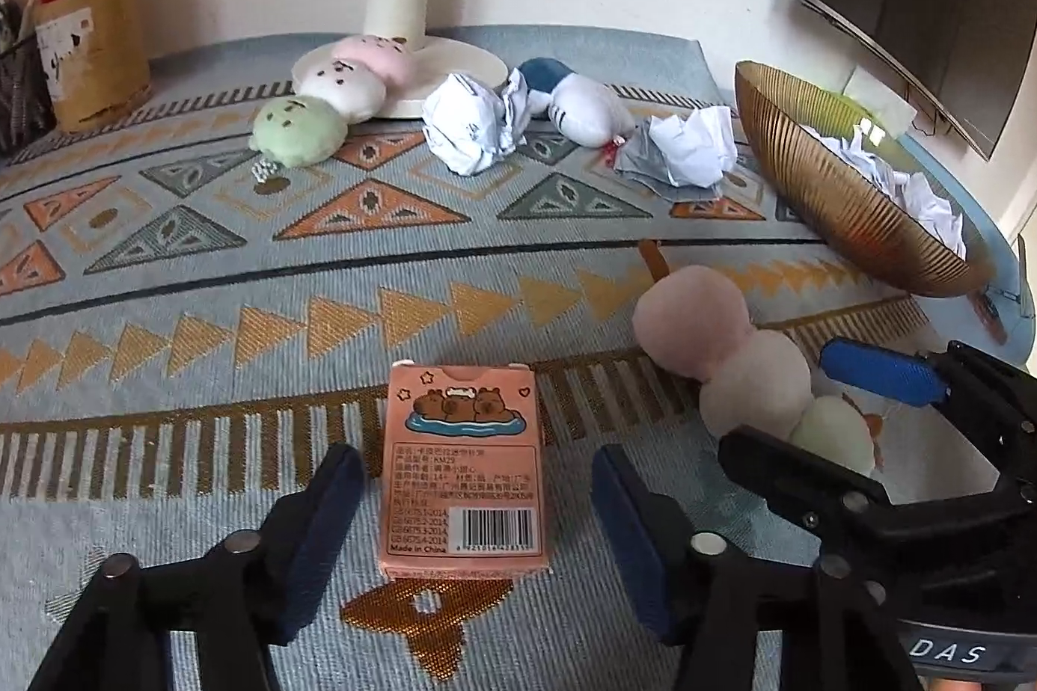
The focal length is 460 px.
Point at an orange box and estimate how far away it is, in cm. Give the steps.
Pixel: (463, 487)
Edge pixels: (384, 469), (541, 473)
Size in pixels = sqrt((541 - 384)^2 + (473 - 469)^2) = 157 px
True size: about 3.9 cm
Distance = focal length * true size / size in pixels = 460 * 3.9 / 157 = 11.4 cm
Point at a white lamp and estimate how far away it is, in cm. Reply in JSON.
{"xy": [396, 4], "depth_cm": 27.0}
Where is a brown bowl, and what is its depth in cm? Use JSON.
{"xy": [829, 193], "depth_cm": 19.5}
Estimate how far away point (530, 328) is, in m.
0.167
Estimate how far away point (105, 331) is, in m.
0.140
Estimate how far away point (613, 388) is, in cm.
15.5
